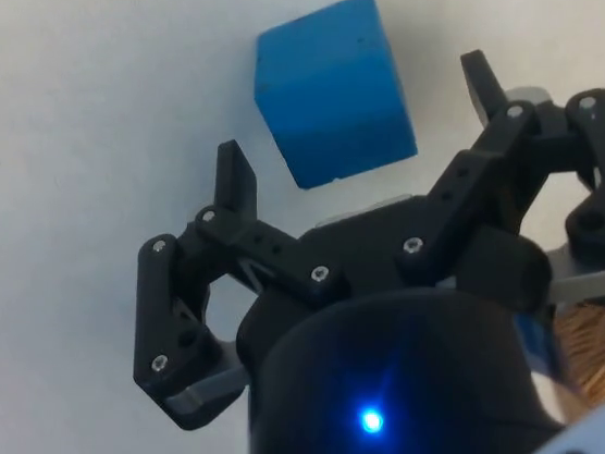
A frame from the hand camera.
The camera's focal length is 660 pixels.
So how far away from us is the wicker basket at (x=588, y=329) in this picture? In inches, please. It's about 13.6 inches away.
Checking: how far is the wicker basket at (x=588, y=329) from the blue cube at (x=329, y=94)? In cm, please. roughly 20.8 centimetres
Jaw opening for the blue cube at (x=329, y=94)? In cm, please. My estimate is 5.0 centimetres.
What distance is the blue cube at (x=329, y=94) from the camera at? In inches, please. About 9.4 inches from the camera.
